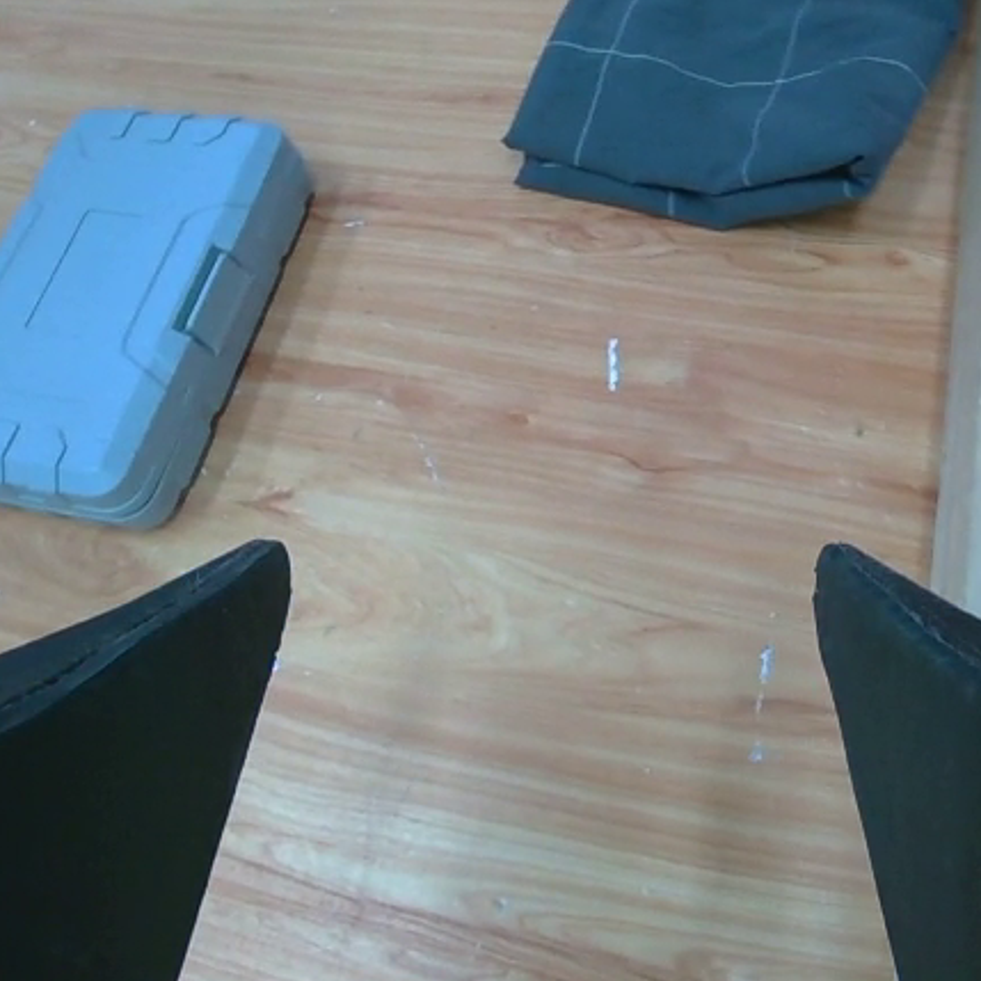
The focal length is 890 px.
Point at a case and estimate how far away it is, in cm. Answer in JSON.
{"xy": [72, 389], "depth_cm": 35.9}
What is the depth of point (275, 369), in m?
0.41
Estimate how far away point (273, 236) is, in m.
0.42
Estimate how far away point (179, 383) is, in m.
0.37
